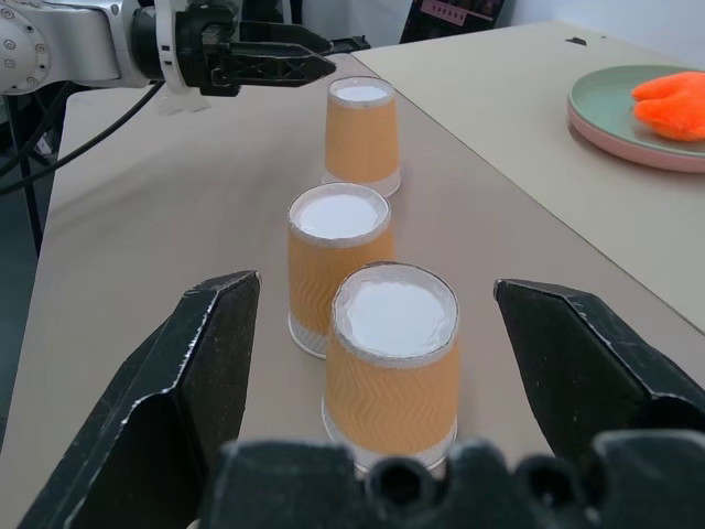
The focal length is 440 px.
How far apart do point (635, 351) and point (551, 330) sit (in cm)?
1.6

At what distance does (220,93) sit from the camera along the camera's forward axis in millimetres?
326

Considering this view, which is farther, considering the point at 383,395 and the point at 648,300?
the point at 648,300

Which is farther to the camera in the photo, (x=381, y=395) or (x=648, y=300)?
(x=648, y=300)

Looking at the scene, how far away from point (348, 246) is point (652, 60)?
65.2 centimetres

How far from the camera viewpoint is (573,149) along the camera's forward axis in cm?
43.3

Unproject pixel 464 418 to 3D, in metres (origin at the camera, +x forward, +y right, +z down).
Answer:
(0.225, 0.060, 0.081)

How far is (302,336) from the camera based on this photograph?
0.26m

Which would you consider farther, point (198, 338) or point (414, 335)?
point (414, 335)

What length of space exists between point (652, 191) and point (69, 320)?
464 mm

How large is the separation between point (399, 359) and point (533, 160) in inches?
13.14

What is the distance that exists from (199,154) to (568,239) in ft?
1.13

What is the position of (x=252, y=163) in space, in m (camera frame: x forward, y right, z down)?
(0.424, -0.091, -0.094)

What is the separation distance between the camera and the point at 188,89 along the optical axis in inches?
12.72

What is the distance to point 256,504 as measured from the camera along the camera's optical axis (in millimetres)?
44

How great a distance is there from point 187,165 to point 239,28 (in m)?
0.15

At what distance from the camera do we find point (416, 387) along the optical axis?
0.553 ft

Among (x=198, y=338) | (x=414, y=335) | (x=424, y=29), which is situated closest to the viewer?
(x=198, y=338)

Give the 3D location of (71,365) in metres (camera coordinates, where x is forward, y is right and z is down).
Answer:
(0.255, -0.162, 0.062)

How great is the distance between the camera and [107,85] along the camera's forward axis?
12.62 inches

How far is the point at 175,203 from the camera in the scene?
1.235ft

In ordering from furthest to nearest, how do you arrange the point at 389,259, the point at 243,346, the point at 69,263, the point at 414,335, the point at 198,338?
1. the point at 69,263
2. the point at 389,259
3. the point at 414,335
4. the point at 243,346
5. the point at 198,338

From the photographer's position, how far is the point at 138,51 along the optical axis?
30.4 centimetres
